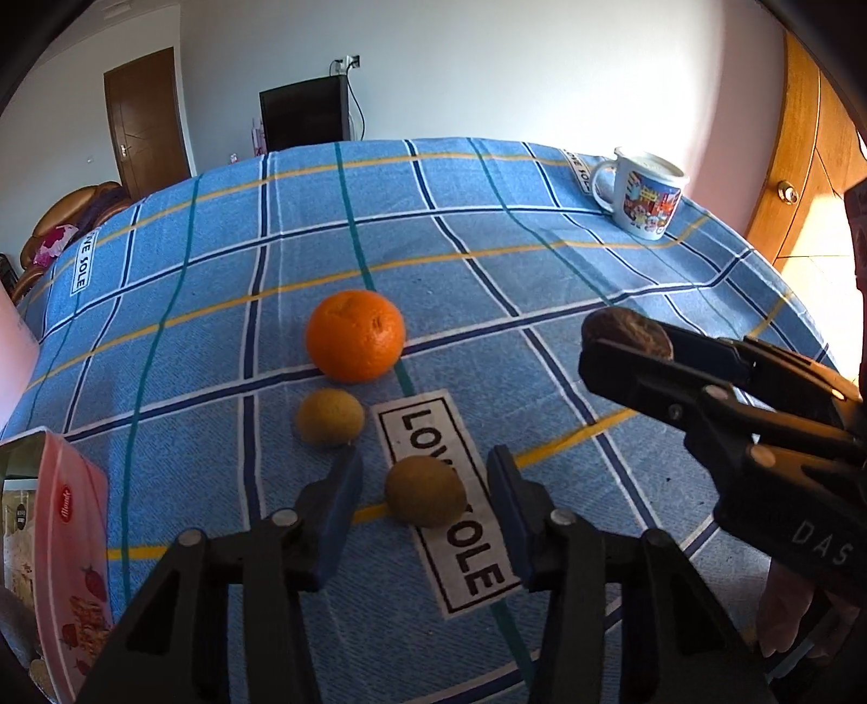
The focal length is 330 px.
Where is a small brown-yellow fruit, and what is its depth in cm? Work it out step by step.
Pixel: (426, 495)
Edges: (385, 491), (465, 491)
Size in pixels = 465 - 385 = 80 px
Actual size ~ 2.7 cm
Distance from the camera = focal length * actual size / size in pixels = 330 * 2.7 / 80 = 11.1 cm
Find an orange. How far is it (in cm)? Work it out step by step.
Pixel: (356, 333)
Edges: (305, 336), (405, 336)
Size in pixels = 405 - 305 = 100 px
Actual size ~ 4.5 cm
Distance from the camera = focal length * actual size / size in pixels = 330 * 4.5 / 100 = 14.8 cm
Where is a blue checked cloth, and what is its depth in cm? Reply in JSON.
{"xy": [173, 370], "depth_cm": 15.4}
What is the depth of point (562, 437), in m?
0.138
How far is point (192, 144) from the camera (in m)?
2.460
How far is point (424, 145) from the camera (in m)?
0.300
